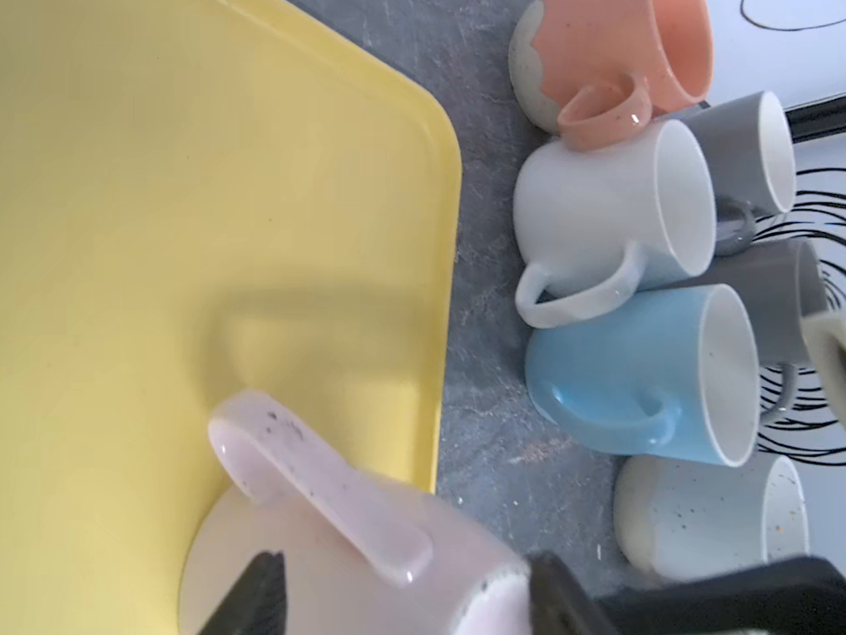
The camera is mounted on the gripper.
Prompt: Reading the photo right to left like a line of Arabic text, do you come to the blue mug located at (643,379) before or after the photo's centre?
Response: Before

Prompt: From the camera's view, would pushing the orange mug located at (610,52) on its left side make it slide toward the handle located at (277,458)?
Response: No

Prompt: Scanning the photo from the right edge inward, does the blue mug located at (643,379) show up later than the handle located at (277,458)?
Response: No

